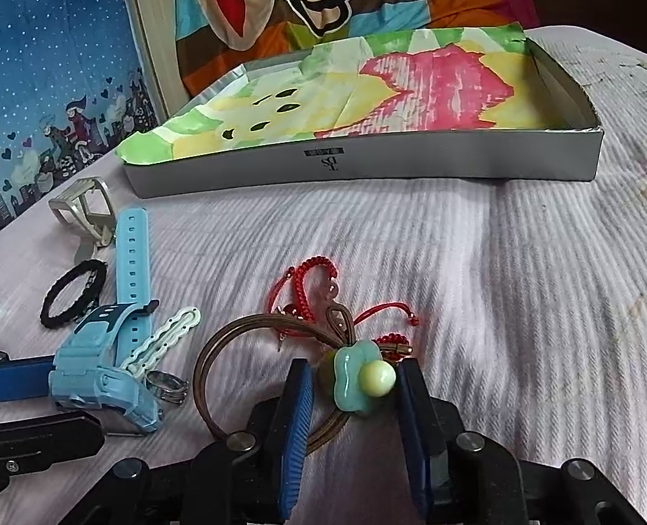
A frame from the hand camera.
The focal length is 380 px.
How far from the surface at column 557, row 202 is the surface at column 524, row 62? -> About 224 mm, straight-line.
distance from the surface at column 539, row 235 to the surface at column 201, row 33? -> My estimate is 1468 mm.
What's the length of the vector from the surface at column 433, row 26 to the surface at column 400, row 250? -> About 1151 mm, straight-line.
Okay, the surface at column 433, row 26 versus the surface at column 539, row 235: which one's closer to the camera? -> It looks like the surface at column 539, row 235 is nearer.
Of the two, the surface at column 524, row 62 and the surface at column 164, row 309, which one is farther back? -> It's the surface at column 524, row 62.
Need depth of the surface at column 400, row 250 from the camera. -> I'd say 159 mm.
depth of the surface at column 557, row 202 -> About 165 mm.
